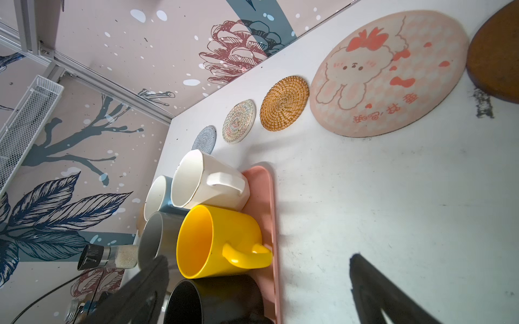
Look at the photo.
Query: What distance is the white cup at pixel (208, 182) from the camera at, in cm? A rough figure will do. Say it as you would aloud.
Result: Twenty-four centimetres
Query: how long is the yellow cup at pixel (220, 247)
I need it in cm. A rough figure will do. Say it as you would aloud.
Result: Twelve centimetres
